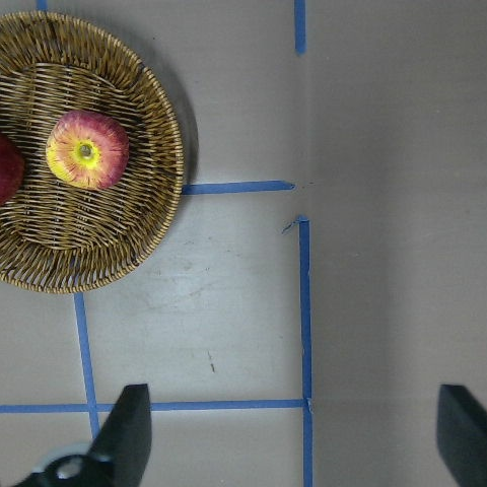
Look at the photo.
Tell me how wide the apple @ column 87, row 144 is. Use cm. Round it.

It measures about 7cm.

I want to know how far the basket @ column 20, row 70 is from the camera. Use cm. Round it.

The depth is 44cm.

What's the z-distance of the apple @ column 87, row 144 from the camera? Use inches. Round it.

It's about 16in away.

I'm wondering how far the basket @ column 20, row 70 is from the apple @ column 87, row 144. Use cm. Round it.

Looks like 12cm.

